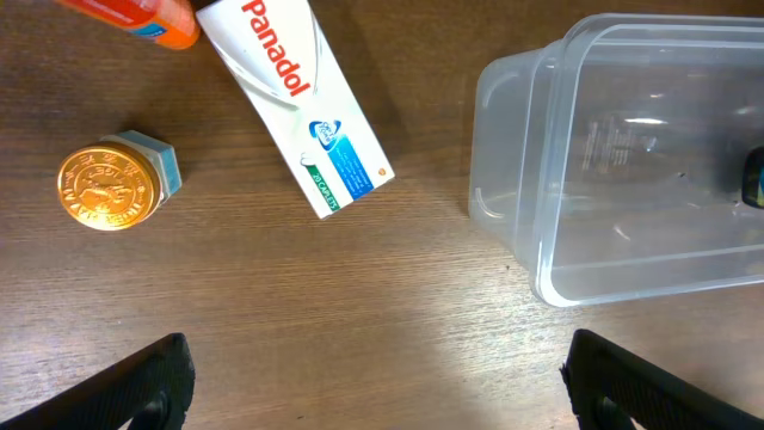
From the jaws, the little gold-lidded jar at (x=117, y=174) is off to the left as seen in the photo.
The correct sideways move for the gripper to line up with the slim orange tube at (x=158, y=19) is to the left.
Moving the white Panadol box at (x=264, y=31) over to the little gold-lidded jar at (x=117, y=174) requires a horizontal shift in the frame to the left.
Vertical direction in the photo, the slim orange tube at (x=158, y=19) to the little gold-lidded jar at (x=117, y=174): down.
